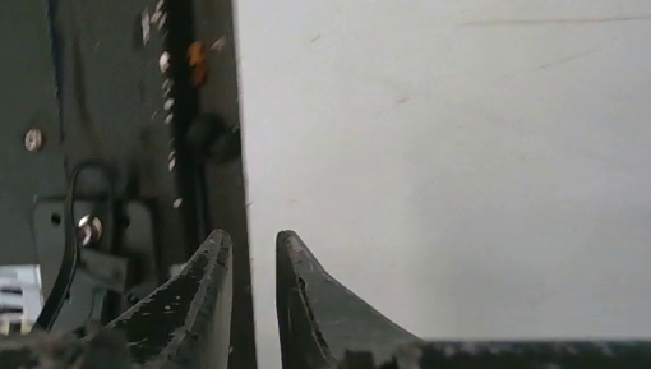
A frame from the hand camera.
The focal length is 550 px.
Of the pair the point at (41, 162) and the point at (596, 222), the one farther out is the point at (41, 162).
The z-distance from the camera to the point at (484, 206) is 9 inches.
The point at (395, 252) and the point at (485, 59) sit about 3 inches from each other.
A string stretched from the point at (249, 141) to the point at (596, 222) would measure 6 inches.
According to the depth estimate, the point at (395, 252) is 10 inches from the camera.
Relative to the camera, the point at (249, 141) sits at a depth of 10 inches.
